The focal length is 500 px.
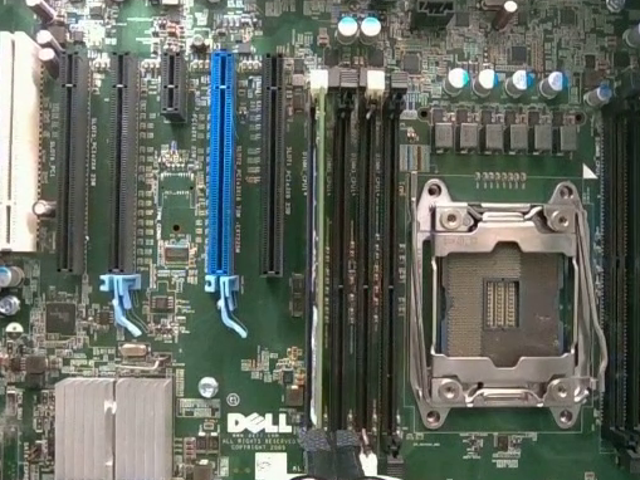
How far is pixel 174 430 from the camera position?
0.648ft

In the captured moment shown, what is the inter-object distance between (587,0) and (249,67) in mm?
147

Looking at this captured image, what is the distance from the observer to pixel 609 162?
8.32 inches

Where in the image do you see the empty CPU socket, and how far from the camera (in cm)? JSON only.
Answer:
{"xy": [502, 294], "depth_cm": 20.5}

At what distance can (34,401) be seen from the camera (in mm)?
196

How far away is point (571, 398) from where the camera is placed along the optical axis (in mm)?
201

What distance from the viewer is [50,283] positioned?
20.0 centimetres

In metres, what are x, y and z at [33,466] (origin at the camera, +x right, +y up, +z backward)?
(-0.118, -0.093, -0.194)

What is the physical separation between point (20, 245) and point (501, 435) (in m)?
0.209

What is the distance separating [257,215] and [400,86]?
76 mm

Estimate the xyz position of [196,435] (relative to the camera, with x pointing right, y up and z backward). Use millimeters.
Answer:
(-51, -80, -198)

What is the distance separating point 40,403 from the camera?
19.6 centimetres

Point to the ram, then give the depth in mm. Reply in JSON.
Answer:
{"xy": [314, 255], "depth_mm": 202}

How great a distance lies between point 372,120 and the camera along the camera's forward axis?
206 millimetres

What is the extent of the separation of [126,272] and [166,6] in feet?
0.369

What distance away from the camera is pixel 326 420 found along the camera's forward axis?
19.8 centimetres
